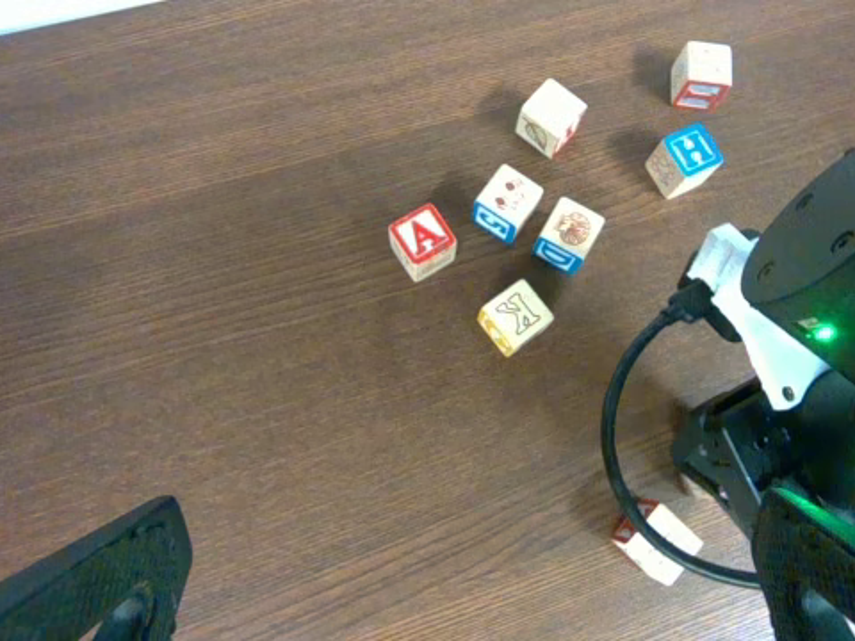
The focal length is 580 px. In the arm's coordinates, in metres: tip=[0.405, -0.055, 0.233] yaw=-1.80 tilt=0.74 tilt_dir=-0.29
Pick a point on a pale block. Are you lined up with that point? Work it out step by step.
Pale block: pixel (515, 317)
Where the gripper would land if lowered vertically: (448, 498)
Offset right in the image ≈ 0.035 m
Offset up in the image ≈ 0.100 m
Image right, in the arm's axes = (cos(yaw), sin(yaw)) = (cos(-1.80), sin(-1.80)) = (-0.227, -0.974)
Image up, in the arm's axes = (-sin(yaw), cos(yaw)) = (0.974, -0.227)
Move = offset right · image right + offset up · image up = 0.035 · (-0.227, -0.974) + 0.100 · (0.974, -0.227) = (0.089, -0.057) m
New position = tip + move = (0.405, -0.055) + (0.089, -0.057) = (0.494, -0.112) m
Distance to move = √(0.089² + (-0.057)²) = 0.106 m
Lined up (within 0.02 m)? 0.106 ≥ 0.02, so no
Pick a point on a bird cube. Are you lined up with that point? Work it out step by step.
Bird cube: pixel (554, 107)
Where the gripper would land if lowered vertically: (448, 498)
Offset right in the image ≈ 0.061 m
Offset up in the image ≈ 0.240 m
Image right, in the arm's axes = (cos(yaw), sin(yaw)) = (cos(-1.80), sin(-1.80)) = (-0.227, -0.974)
Image up, in the arm's axes = (-sin(yaw), cos(yaw)) = (0.974, -0.227)
Move = offset right · image right + offset up · image up = 0.061 · (-0.227, -0.974) + 0.240 · (0.974, -0.227) = (0.220, -0.114) m
New position = tip + move = (0.405, -0.055) + (0.220, -0.114) = (0.625, -0.169) m
Distance to move = √(0.220² + (-0.114)²) = 0.248 m
Lined up (within 0.02 m)? 0.248 ≥ 0.02, so no
